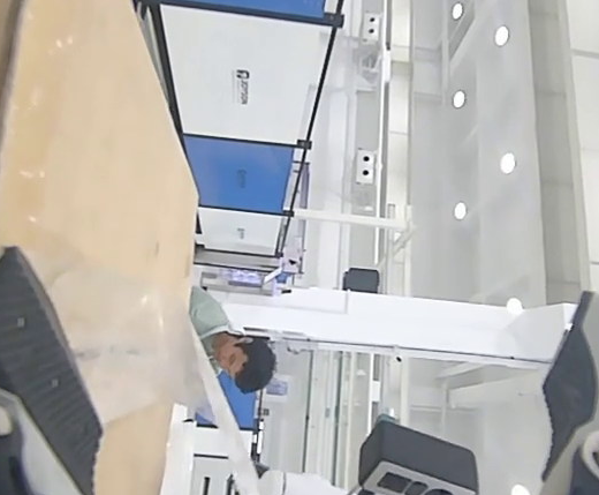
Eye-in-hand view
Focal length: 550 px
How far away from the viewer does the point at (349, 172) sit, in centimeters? 663.3 cm
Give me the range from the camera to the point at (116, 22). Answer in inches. 6.8 in
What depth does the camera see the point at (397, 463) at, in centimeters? 30.7 cm
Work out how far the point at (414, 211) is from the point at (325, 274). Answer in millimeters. 1383 mm
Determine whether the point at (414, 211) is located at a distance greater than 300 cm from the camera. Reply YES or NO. YES
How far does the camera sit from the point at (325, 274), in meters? 6.585 m
